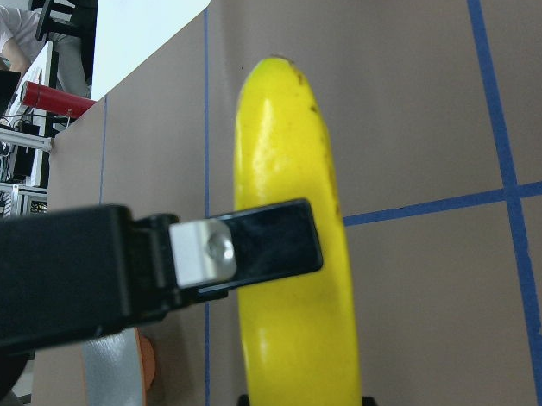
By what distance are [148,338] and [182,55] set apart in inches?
19.31

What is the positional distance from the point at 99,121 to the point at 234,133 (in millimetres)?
527

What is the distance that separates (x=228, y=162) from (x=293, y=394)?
0.473 m

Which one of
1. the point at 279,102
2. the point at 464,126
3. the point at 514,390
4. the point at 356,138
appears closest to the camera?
the point at 279,102

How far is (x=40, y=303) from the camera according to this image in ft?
0.299

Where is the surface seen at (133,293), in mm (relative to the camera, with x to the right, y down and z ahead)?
(-33, 22, 97)

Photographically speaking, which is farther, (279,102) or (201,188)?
(201,188)

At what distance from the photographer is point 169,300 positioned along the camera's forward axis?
0.104 metres

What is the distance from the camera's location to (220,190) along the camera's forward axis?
578 millimetres

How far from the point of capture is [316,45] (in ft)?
1.557

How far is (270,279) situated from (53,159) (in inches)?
49.51

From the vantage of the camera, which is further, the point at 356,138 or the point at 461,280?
the point at 356,138

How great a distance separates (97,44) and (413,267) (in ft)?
4.371

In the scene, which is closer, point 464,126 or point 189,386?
point 464,126

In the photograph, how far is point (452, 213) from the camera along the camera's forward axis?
1.113 feet

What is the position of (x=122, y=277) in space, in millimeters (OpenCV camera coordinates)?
(-36, 18, 96)

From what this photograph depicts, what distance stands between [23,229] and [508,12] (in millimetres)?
380

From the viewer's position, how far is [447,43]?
14.15 inches

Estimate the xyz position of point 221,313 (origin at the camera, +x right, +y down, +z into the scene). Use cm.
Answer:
(-6.8, 15.1, 54.3)

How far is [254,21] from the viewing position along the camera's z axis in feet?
1.857

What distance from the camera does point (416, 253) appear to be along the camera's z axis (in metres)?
0.358

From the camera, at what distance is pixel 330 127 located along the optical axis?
446mm

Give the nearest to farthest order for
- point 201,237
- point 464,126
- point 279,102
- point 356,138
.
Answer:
point 201,237 → point 279,102 → point 464,126 → point 356,138
